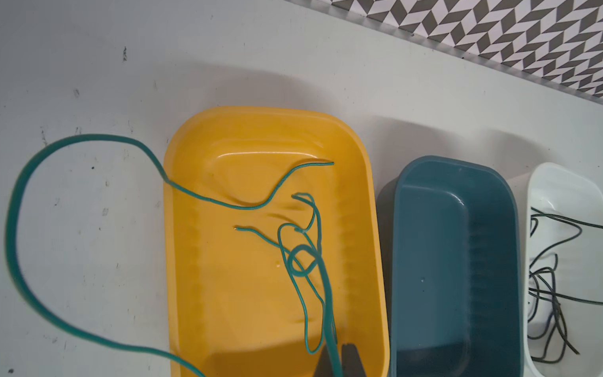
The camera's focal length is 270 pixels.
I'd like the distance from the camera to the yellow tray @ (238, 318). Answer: 25 centimetres
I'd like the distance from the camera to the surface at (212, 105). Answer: 29 centimetres
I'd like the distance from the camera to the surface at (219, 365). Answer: 24 centimetres
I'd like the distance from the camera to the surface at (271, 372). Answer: 25 centimetres
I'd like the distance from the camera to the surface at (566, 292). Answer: 35 centimetres
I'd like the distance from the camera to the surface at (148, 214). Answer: 26 centimetres
